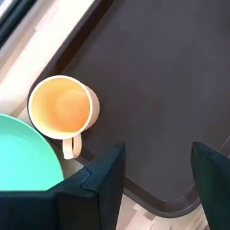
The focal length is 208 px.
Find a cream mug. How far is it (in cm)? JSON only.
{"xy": [62, 110], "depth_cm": 35.5}
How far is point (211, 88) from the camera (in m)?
0.380
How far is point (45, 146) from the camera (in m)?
0.351
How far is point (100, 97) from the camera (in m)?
0.373
